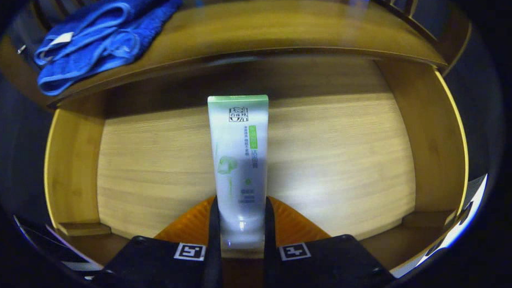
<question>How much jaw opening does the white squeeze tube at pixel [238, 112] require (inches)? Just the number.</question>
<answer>1.3</answer>
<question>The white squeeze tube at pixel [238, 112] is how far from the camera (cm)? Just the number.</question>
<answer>10.2</answer>
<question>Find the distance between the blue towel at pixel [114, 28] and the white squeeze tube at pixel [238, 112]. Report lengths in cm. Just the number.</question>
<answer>14.9</answer>
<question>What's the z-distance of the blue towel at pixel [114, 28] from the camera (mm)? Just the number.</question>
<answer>106</answer>
